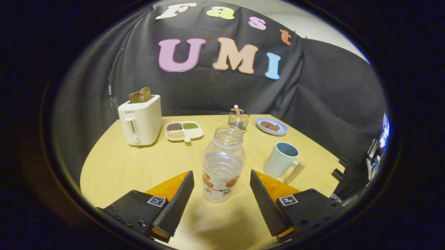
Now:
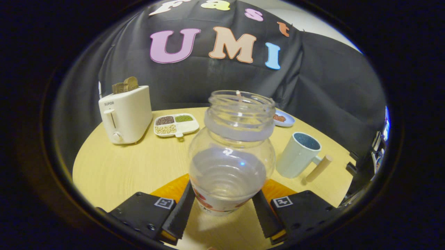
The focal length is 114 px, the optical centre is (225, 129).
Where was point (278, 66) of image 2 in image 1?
[277, 76]
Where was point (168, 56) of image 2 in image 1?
[176, 65]
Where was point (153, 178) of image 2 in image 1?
[167, 173]
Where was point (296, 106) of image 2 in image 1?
[293, 114]
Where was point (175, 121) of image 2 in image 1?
[183, 127]
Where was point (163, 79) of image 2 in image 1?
[171, 87]
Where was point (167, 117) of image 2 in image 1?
[175, 124]
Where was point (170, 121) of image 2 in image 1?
[179, 127]
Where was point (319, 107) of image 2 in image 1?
[315, 115]
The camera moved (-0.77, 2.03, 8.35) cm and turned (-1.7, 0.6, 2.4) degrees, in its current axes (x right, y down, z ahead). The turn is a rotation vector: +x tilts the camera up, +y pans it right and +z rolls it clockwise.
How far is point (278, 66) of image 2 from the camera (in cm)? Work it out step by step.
Match in image 1: (277, 76)
Lens distortion: too large to triangulate
Depth ≈ 73.6 cm
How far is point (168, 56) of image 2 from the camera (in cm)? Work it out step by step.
Match in image 1: (176, 65)
Lens distortion: too large to triangulate
Depth ≈ 45.5 cm
